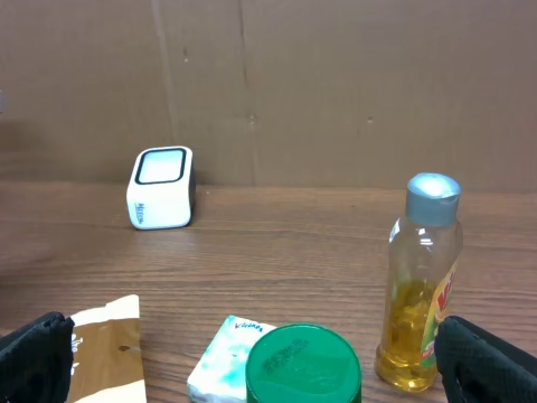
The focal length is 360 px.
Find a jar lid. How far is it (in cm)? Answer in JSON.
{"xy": [302, 363], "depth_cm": 20.8}
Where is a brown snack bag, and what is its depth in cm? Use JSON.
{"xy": [107, 373], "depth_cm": 23.1}
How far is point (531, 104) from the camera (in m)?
0.51
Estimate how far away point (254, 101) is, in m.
0.59
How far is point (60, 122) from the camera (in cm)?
69.7
